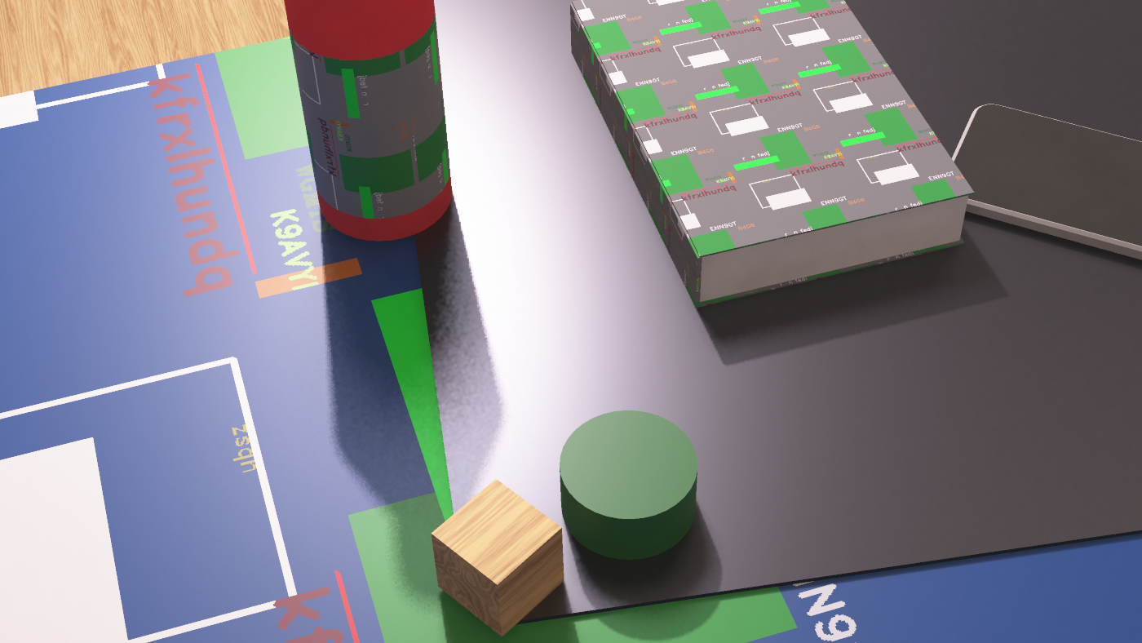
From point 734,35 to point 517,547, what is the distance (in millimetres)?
334

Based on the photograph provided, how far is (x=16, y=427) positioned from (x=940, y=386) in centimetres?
40.8

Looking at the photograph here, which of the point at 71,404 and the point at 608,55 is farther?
the point at 608,55

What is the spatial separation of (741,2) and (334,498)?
1.145 ft

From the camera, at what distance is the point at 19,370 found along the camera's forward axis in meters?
0.800

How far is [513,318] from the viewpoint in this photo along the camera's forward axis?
813mm

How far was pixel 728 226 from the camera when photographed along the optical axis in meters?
0.803

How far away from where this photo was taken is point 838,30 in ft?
2.949

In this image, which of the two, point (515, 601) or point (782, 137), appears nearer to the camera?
point (515, 601)

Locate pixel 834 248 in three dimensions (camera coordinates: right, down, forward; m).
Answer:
(0.122, -0.034, 0.817)

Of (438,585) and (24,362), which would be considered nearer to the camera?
(438,585)

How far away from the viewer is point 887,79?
872mm

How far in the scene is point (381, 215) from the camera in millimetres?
837

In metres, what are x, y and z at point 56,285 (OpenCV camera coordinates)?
(-0.244, -0.017, 0.837)

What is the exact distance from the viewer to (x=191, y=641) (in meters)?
0.700

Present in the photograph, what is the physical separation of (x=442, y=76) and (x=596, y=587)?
334 mm

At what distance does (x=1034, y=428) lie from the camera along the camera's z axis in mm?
762
